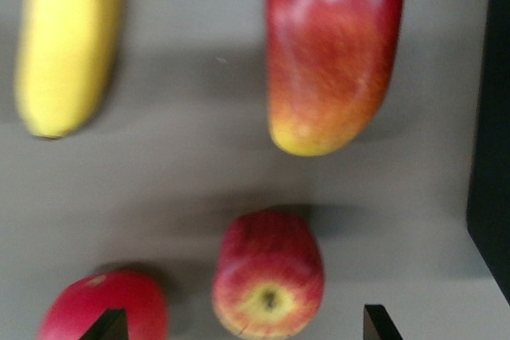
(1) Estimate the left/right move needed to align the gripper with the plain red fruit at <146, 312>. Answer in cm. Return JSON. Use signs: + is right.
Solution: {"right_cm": -7.1}
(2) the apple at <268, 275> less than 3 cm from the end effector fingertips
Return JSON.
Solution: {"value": false}
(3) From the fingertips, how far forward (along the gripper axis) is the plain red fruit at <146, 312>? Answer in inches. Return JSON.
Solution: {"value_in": 3.5}
